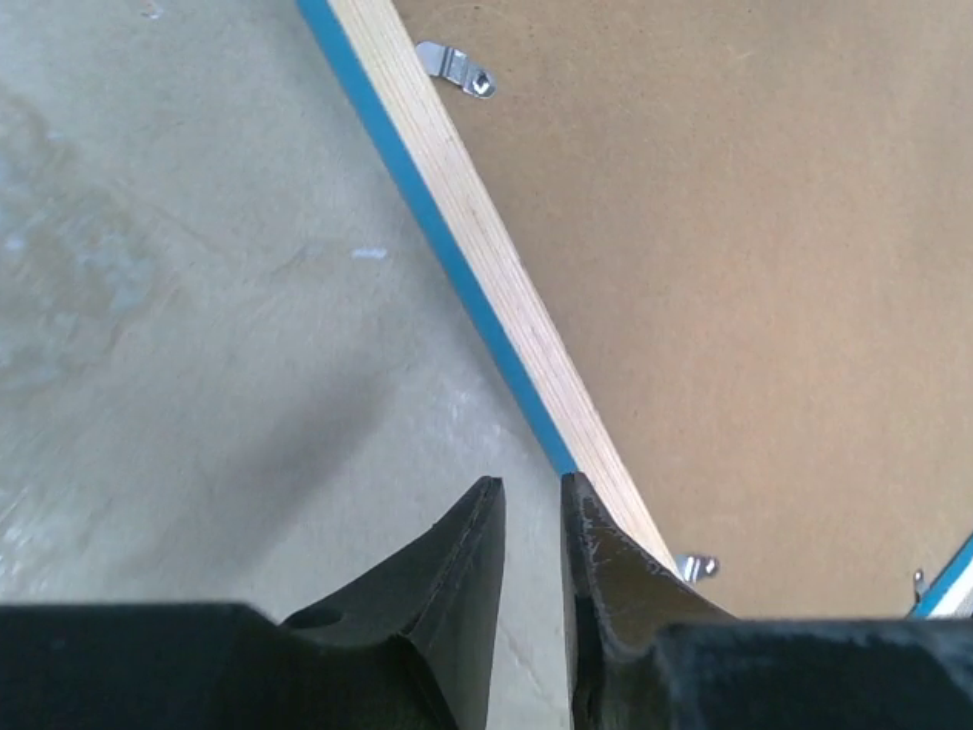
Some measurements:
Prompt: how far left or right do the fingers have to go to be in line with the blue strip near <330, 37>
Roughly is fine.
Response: left: 50 mm

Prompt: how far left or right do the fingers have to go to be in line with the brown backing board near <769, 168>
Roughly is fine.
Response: right: 82 mm

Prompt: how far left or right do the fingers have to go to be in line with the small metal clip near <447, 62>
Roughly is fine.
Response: left: 24 mm

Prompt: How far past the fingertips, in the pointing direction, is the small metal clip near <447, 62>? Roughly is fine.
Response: 96 mm

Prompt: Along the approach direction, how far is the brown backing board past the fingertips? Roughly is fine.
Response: 139 mm

